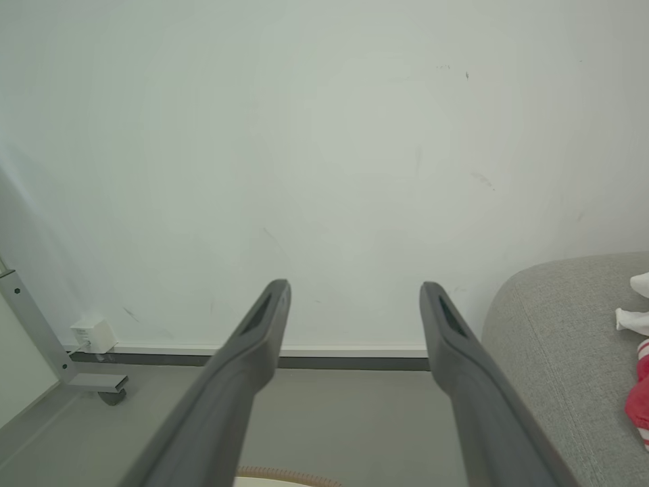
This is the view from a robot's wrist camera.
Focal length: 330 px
the surface at (x=141, y=348) vs the surface at (x=516, y=189) closest - the surface at (x=516, y=189)
the surface at (x=282, y=161) distance from lens - 64.6 centimeters
which farther the surface at (x=447, y=362) vs the surface at (x=297, y=180) - the surface at (x=297, y=180)
the surface at (x=282, y=161) → the surface at (x=124, y=141) length - 34.3 centimeters
the surface at (x=85, y=317) observed depth - 99.1 centimeters
camera-to-surface at (x=124, y=141) distance - 72.6 centimeters
d(the surface at (x=516, y=189), the surface at (x=141, y=348)) - 103.7 centimeters
